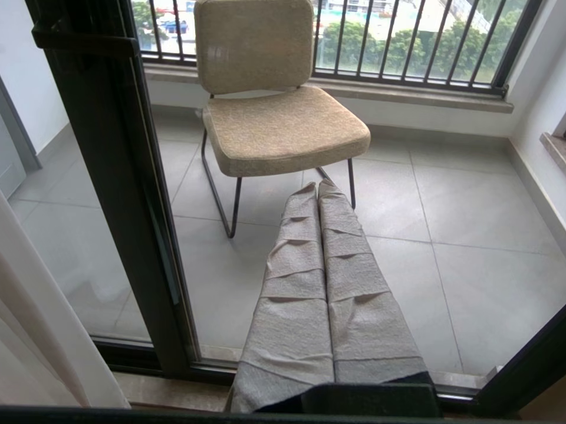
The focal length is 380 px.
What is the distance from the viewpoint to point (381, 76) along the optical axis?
206.7 cm

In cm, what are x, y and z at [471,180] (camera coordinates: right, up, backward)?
(96.3, 15.9, -191.5)

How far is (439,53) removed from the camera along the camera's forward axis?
1966mm

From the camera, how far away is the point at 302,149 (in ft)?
4.594

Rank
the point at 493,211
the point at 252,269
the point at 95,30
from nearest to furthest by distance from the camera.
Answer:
the point at 95,30, the point at 252,269, the point at 493,211

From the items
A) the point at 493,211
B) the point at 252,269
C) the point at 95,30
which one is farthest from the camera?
the point at 493,211

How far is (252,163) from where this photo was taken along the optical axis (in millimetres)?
1338

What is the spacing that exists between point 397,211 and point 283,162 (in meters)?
0.654

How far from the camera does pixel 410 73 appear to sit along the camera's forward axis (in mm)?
2054

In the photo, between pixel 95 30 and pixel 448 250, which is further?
pixel 448 250

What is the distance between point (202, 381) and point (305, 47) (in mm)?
1411

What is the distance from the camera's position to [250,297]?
4.476 feet

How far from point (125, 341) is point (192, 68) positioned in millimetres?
1529

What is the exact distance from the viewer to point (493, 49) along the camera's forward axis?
6.453 feet

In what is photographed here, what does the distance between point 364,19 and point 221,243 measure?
4.331 feet

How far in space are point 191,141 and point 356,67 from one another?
3.219 ft

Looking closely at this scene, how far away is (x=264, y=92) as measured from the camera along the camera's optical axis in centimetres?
179.0

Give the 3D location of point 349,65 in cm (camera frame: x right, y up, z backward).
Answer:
(35.8, 79.6, -205.5)

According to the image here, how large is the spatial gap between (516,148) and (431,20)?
836 mm

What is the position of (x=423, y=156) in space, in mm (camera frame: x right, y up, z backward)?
(764, 298, -2055)

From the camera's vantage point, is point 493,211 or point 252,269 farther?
point 493,211

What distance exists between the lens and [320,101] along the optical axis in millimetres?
1677
